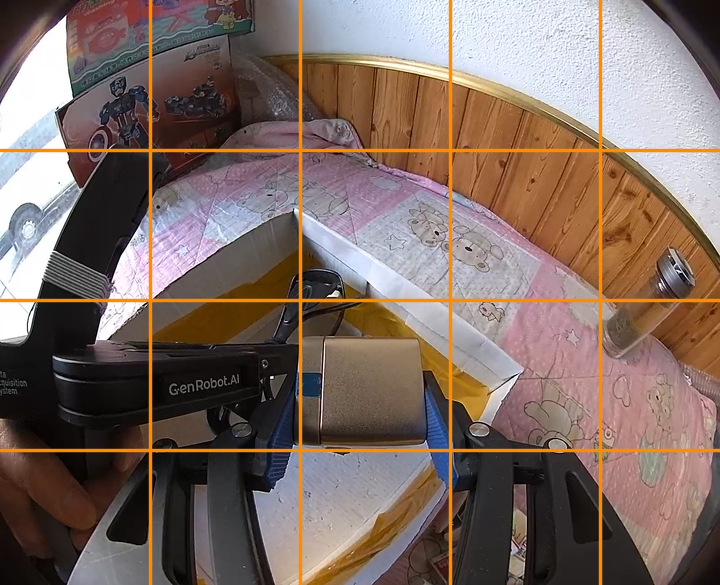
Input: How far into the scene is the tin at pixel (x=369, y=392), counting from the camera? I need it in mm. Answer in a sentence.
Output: The depth is 104 mm.
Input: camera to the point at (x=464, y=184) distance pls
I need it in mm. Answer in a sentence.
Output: The point at (x=464, y=184) sits about 440 mm away.
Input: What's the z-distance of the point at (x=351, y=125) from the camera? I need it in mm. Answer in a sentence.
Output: It's roughly 496 mm from the lens.
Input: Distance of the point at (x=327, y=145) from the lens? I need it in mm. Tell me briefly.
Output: 519 mm, roughly.
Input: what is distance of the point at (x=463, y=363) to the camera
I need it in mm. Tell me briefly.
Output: Close to 189 mm.
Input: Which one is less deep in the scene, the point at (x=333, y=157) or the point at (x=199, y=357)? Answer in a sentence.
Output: The point at (x=199, y=357) is in front.
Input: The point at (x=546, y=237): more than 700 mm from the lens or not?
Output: No
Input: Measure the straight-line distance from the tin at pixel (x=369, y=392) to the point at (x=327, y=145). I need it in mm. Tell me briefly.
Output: ~563 mm
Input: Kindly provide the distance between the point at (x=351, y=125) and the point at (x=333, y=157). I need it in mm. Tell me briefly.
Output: Straight line: 81 mm.
